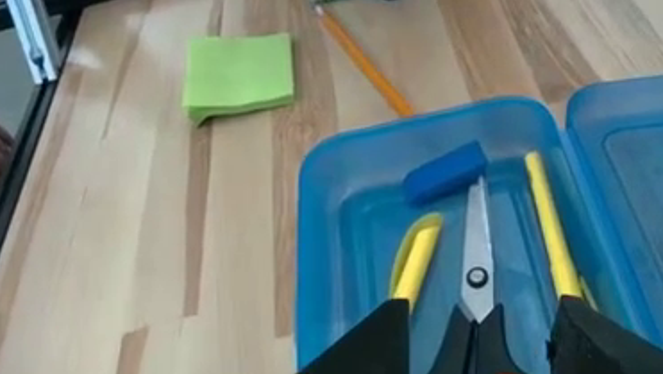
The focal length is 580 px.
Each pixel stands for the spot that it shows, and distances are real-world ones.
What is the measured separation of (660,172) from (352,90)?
0.214 metres

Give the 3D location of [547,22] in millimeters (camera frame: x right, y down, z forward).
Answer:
(156, -119, 405)

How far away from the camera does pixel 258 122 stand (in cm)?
42.8

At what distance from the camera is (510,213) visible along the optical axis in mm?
307

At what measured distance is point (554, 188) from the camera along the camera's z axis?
0.301m

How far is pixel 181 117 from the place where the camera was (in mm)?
458

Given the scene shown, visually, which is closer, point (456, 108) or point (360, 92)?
point (456, 108)

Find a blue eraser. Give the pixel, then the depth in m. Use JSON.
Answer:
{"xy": [442, 172], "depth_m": 0.325}

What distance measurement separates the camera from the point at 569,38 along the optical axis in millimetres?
388

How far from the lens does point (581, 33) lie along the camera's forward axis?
1.270ft

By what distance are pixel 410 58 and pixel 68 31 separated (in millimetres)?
351

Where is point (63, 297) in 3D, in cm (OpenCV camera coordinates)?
(-15.9, 6.8, 37.4)

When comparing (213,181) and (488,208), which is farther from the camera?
(213,181)

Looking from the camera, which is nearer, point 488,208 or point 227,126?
point 488,208

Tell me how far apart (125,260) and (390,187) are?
17.1 cm

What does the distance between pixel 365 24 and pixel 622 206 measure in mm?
261

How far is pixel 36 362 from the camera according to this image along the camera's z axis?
13.74 inches

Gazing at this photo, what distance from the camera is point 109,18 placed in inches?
23.48
